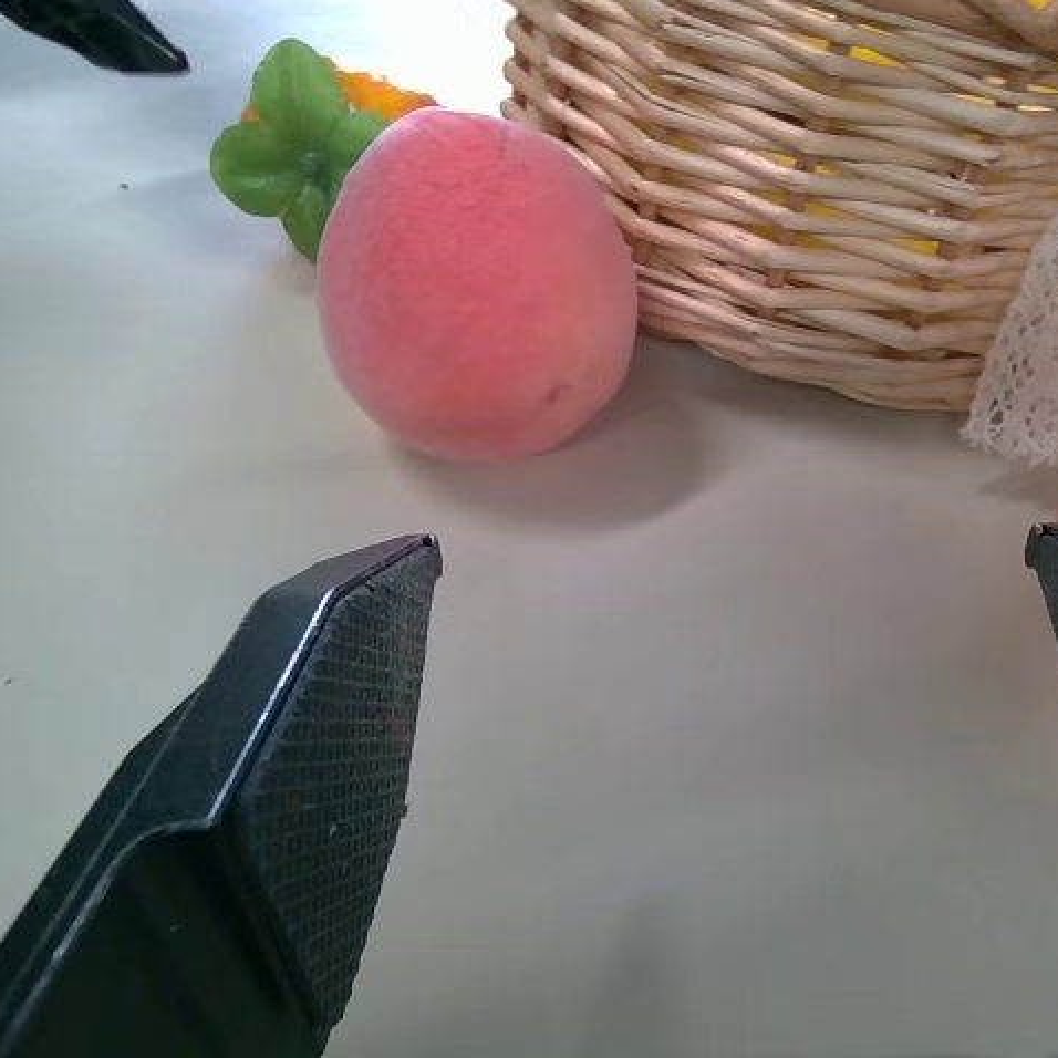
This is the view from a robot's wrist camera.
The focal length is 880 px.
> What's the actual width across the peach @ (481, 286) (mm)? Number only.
65
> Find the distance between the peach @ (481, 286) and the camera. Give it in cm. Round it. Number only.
17
